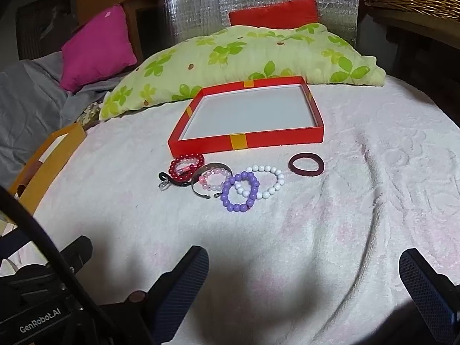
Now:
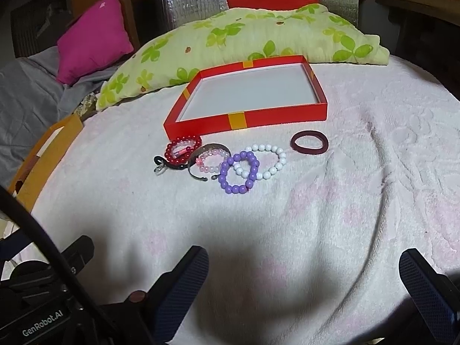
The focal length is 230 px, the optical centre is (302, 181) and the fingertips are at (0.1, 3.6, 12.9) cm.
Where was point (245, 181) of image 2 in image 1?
[246, 200]
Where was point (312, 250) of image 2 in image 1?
[307, 265]
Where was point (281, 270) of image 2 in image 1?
[278, 282]
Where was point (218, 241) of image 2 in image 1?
[219, 254]
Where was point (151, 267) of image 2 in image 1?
[154, 276]
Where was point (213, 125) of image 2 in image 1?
[216, 145]
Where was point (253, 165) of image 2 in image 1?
[253, 185]
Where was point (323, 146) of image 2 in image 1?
[318, 168]
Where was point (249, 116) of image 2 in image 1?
[249, 137]
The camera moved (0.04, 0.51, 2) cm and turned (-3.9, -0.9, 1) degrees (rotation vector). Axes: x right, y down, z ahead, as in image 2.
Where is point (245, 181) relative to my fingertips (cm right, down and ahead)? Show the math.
Match in image 1: (246, 200)
Lens distortion: small
With the camera's turn undone = (246, 200) rotated by (3.9, 0.9, -1) degrees = (250, 185)
Shift in x = 250 - 245 = 5 px, too small to triangulate
Estimated depth ≈ 25.7 cm
Right of the camera = (x - centre x) * depth / focal length = (245 - 302) * 25.7 / 230 = -6.4 cm
Down from the camera = (y - centre y) * depth / focal length = (181 - 181) * 25.7 / 230 = 0.0 cm
From the fingertips = (right, down, depth) - fingertips = (-6.4, 0.0, 25.7) - (0.1, 3.6, 12.9) = (-6.5, -3.6, 12.8) cm
Between the fingers? no
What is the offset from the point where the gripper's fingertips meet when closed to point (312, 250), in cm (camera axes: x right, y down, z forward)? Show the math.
Match in image 1: (307, 265)
Lens distortion: small
With the camera's turn undone = (307, 265) rotated by (3.9, 0.9, -1) degrees = (312, 248)
Shift in y = 248 - 250 = -2 px, too small to triangulate
Estimated depth ≈ 21.7 cm
Right of the camera ≈ 1.1 cm
Down from the camera ≈ 6.8 cm
From the fingertips = (right, down, depth) - fingertips = (1.1, 6.8, 21.7) - (0.1, 3.6, 12.9) = (1.0, 3.2, 8.8) cm
Between the fingers? no
